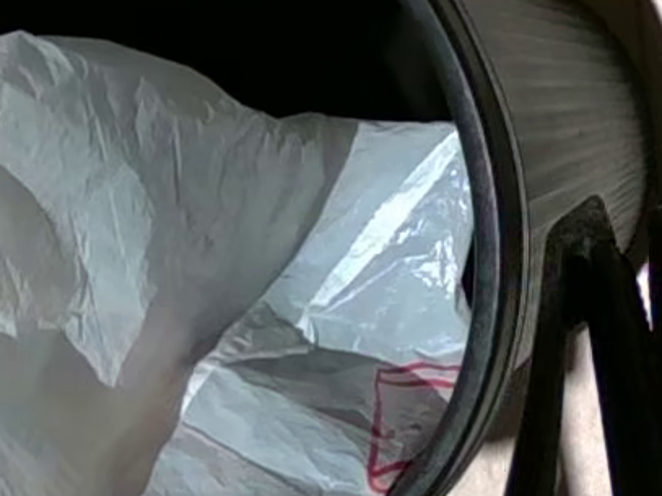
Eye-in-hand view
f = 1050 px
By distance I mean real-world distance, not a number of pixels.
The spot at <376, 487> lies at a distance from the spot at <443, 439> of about 1.1 in.
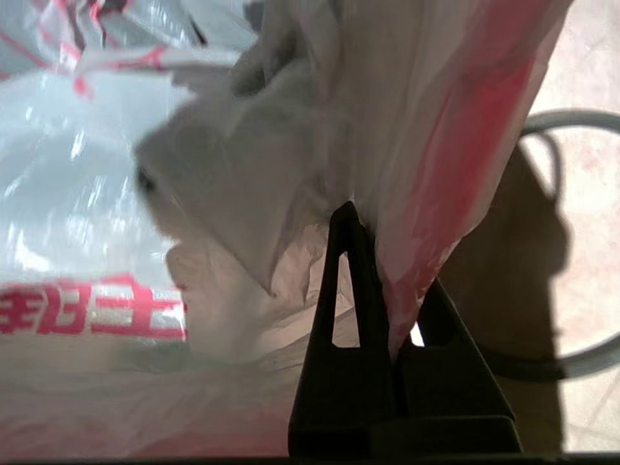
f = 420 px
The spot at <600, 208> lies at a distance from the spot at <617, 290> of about 3.3 in.
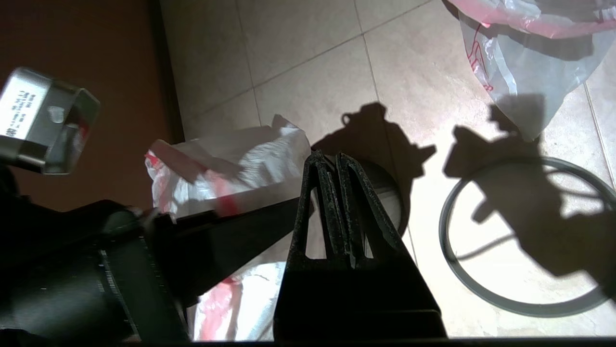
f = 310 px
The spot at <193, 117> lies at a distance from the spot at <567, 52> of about 33.8 in.
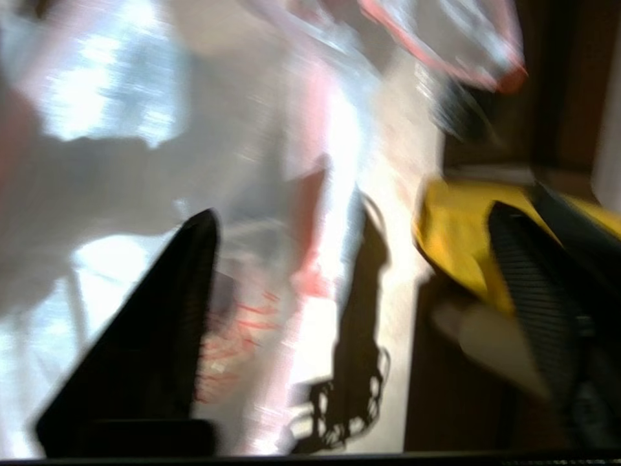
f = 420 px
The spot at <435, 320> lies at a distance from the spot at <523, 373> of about 9.5 in.
